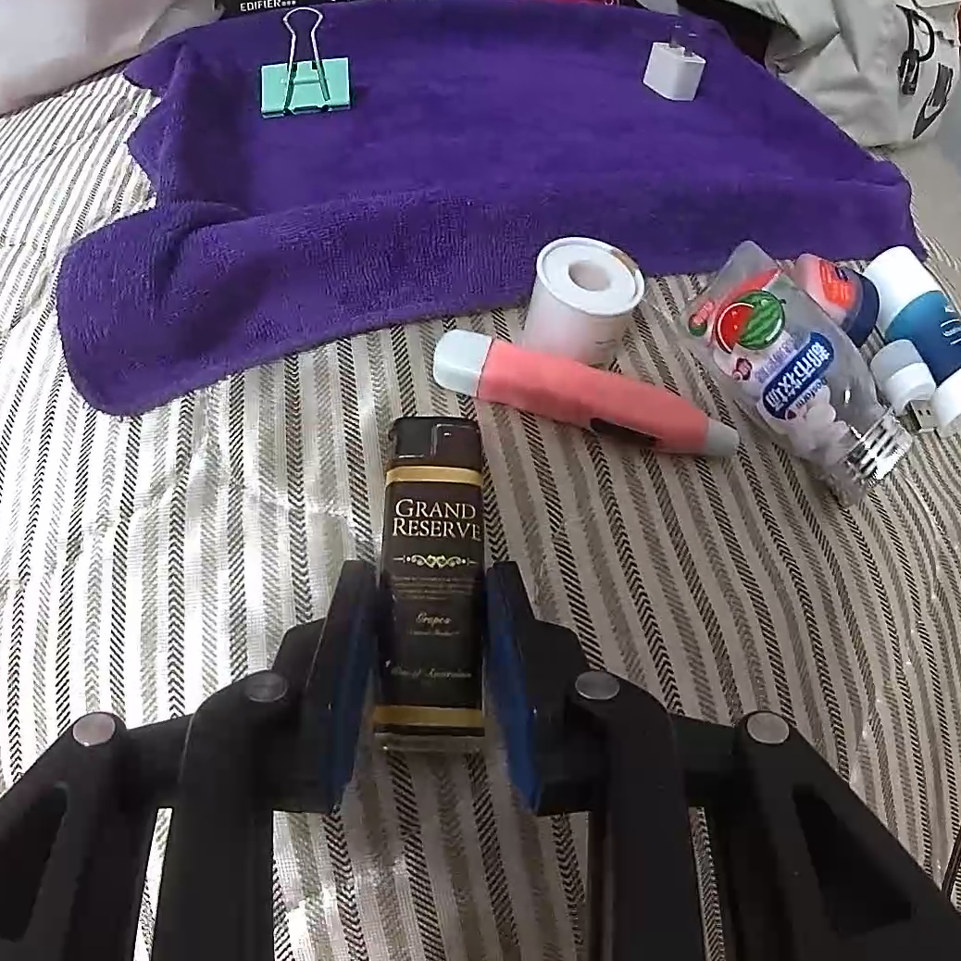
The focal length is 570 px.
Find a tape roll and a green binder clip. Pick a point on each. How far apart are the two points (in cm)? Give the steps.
Tape roll: pixel (581, 301), depth ≈ 13.8 cm
Green binder clip: pixel (305, 85), depth ≈ 22.1 cm
Difference across the image ≈ 15.7 cm
Depth difference = 22.1 - 13.8 = 8.3 cm
Total distance = sqrt(difference across the image^2 + depth difference^2) = sqrt(15.7^2 + 8.3^2) = 17.8 cm
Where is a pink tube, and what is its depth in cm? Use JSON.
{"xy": [577, 393], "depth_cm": 14.5}
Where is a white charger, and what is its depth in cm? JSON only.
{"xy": [674, 69], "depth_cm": 25.1}
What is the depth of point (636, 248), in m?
0.170
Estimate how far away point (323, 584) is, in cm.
12.7
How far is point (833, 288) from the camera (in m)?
0.170
